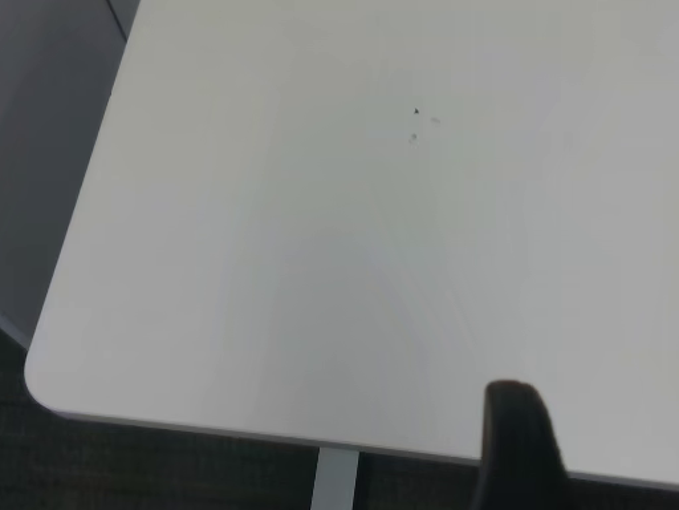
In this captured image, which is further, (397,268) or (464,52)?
(464,52)

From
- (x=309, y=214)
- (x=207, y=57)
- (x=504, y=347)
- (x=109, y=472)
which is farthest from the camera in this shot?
(x=109, y=472)

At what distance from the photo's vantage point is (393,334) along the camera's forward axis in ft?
1.622

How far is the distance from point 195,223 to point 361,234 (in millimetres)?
110

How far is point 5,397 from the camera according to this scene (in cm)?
142.2

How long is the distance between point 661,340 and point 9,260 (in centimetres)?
79.4

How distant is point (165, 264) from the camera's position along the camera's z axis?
0.528 m

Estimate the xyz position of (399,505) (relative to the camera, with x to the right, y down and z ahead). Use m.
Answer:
(0.096, 0.396, 1.287)

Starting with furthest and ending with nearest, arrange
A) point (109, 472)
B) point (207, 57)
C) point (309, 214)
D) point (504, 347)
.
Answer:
1. point (109, 472)
2. point (207, 57)
3. point (309, 214)
4. point (504, 347)

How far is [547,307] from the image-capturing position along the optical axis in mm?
496

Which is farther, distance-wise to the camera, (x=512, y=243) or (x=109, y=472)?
(x=109, y=472)

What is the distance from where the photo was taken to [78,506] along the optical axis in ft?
4.362

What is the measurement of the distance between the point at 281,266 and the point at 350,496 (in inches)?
33.05

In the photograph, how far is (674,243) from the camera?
509 mm

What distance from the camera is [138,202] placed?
0.552m

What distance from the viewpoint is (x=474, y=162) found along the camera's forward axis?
21.55 inches

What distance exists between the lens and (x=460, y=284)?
19.94 inches

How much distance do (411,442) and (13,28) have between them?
0.741 m

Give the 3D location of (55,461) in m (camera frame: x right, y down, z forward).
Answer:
(-0.465, 0.339, 1.366)

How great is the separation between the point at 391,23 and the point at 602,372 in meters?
0.301

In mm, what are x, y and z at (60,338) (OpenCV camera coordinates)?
(-171, 51, 510)

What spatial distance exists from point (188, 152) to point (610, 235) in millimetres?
289

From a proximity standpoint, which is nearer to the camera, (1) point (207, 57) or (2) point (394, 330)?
(2) point (394, 330)
